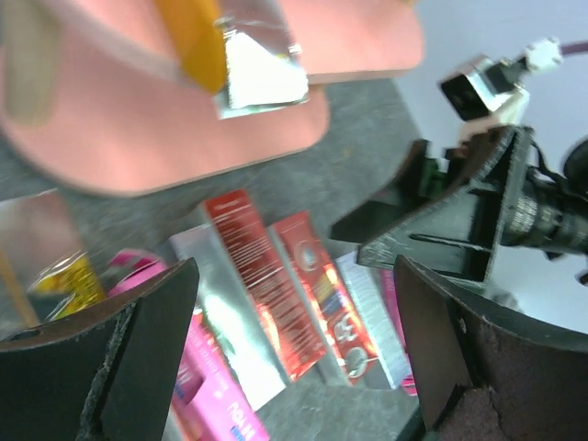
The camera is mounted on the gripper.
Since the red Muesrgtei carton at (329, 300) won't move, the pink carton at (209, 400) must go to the right in the image to meet it.
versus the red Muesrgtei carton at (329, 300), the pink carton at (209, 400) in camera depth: closer
